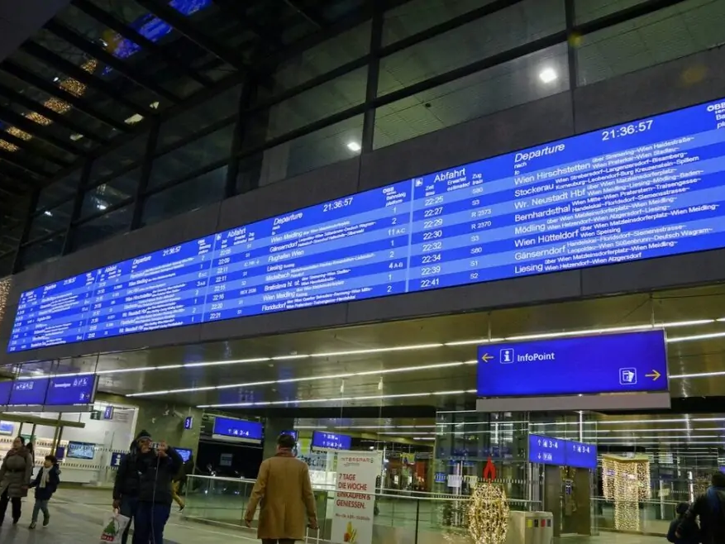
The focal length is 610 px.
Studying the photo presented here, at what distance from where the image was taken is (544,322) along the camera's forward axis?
652 centimetres

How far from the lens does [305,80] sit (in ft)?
32.8

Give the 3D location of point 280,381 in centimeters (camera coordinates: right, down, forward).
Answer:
(-170, 227, 1280)

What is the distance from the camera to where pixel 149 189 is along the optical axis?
471 inches

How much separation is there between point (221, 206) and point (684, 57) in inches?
253

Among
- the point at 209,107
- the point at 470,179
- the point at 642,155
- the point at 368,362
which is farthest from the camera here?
the point at 209,107

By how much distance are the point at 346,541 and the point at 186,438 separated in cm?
1297

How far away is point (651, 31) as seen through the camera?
22.2ft

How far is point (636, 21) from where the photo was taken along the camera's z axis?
677 centimetres

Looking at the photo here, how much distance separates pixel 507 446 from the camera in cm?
1296

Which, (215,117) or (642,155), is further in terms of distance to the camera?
(215,117)

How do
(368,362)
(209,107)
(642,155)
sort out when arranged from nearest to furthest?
(642,155), (368,362), (209,107)

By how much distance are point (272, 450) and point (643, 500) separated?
12514 mm

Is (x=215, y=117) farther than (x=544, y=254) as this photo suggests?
Yes

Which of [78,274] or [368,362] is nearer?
[368,362]

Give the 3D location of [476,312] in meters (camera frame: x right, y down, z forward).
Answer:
(1.17, 0.41, 6.27)

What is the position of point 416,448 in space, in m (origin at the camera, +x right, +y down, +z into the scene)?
(1.26, 4.15, 14.40)

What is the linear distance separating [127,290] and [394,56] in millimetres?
5737

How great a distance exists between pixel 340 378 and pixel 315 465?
1684 mm

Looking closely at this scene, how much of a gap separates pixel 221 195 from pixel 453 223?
5162 millimetres

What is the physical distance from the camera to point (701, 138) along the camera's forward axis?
5.12 m

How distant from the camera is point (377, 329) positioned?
24.2 ft

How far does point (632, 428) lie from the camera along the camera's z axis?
17469mm
